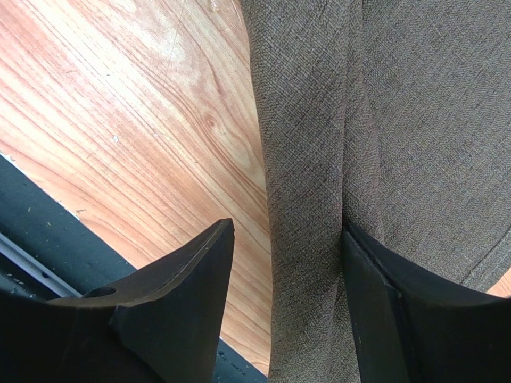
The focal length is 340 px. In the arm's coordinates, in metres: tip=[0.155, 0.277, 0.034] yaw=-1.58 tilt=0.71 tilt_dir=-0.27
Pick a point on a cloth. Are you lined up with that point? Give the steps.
Cloth: pixel (443, 109)
Going straight down, the gripper lands at: (287, 229)
Gap right in the image ≈ 0.087 m
Gap up in the image ≈ 0.051 m
Image right, in the arm's axes = (cos(yaw), sin(yaw)) = (cos(-1.58), sin(-1.58)) = (-0.009, -1.000)
Image up, in the arm's axes = (-sin(yaw), cos(yaw)) = (1.000, -0.009)
Move = gap right * image right + gap up * image up = 0.087 * (-0.009, -1.000) + 0.051 * (1.000, -0.009) = (0.050, -0.087) m
Goal = tip + move = (0.155, 0.277) + (0.050, -0.087) = (0.205, 0.190) m
Length of the move = sqrt(0.050^2 + (-0.087)^2) = 0.100 m
Lined up (within 0.02 m)? 0.100 >= 0.02, so no
